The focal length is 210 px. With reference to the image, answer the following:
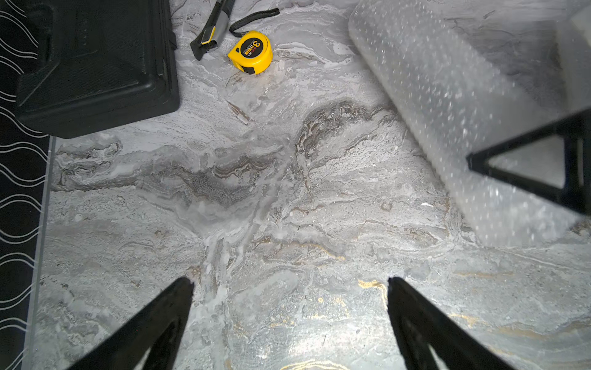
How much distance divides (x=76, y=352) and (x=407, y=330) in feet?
1.28

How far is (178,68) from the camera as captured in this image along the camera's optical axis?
0.34 meters

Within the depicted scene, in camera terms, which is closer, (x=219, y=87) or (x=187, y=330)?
(x=187, y=330)

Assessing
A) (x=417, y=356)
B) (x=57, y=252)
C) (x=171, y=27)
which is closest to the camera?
(x=417, y=356)

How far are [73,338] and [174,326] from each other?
1.039 ft

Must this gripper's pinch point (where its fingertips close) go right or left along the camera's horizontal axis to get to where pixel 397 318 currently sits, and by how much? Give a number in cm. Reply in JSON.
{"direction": "right", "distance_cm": 4.6}

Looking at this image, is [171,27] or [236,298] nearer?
[236,298]

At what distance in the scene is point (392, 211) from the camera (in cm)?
26.8

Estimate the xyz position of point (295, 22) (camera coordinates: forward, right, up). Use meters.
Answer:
(0.346, 0.007, 0.240)

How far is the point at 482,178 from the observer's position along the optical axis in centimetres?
21.7

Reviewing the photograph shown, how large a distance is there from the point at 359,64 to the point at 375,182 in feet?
0.57

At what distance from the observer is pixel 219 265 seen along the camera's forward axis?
0.27 meters

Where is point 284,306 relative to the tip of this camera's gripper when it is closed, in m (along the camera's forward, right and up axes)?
(0.157, -0.008, -0.098)

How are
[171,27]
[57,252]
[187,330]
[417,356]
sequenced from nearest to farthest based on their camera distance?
1. [417,356]
2. [187,330]
3. [57,252]
4. [171,27]

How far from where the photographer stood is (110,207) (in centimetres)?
30.0

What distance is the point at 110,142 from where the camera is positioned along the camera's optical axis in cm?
32.4

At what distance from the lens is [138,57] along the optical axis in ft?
0.90

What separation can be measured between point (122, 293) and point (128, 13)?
1.194 ft

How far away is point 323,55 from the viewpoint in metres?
0.33

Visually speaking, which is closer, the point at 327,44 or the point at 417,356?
the point at 417,356

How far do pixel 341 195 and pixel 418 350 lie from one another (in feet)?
0.66

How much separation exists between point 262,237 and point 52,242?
304mm

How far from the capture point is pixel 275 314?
25.1 centimetres

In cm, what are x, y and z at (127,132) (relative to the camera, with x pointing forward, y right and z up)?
(32.5, -25.8, 6.4)

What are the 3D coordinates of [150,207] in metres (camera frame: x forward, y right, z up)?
(0.295, -0.201, -0.042)

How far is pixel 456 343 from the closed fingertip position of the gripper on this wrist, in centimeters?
6.0

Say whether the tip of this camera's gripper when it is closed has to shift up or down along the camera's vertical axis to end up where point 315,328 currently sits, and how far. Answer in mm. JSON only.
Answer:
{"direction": "down", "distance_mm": 118}
